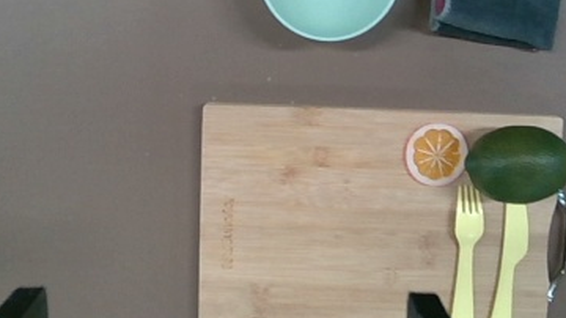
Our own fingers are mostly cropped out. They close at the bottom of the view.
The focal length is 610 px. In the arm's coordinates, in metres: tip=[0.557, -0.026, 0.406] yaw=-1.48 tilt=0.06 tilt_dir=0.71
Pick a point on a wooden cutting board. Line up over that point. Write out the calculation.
Wooden cutting board: pixel (319, 232)
Going straight down, the gripper lands at: (272, 121)
Gap right in the image ≈ 0.043 m
Gap up in the image ≈ -0.105 m
Image right, in the arm's axes = (cos(yaw), sin(yaw)) = (cos(-1.48), sin(-1.48)) = (0.091, -0.996)
Image up, in the arm's axes = (-sin(yaw), cos(yaw)) = (0.996, 0.091)
Move = gap right * image right + gap up * image up = 0.043 * (0.091, -0.996) + (-0.105) * (0.996, 0.091) = (-0.101, -0.052) m
Goal = tip + move = (0.557, -0.026) + (-0.101, -0.052) = (0.456, -0.078) m
Length of the move = sqrt((-0.101)^2 + (-0.052)^2) = 0.114 m
Lined up to begin with (within 0.02 m)? 0.114 >= 0.02, so no
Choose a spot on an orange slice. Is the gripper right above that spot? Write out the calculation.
Orange slice: pixel (437, 148)
Going straight down, the gripper lands at: (272, 121)
Gap right in the image ≈ 0.149 m
Gap up in the image ≈ -0.027 m
Image right, in the arm's axes = (cos(yaw), sin(yaw)) = (cos(-1.48), sin(-1.48)) = (0.091, -0.996)
Image up, in the arm's axes = (-sin(yaw), cos(yaw)) = (0.996, 0.091)
Move = gap right * image right + gap up * image up = 0.149 * (0.091, -0.996) + (-0.027) * (0.996, 0.091) = (-0.013, -0.151) m
Goal = tip + move = (0.557, -0.026) + (-0.013, -0.151) = (0.544, -0.177) m
Length of the move = sqrt((-0.013)^2 + (-0.151)^2) = 0.152 m
Lined up (within 0.02 m)? 0.152 >= 0.02, so no
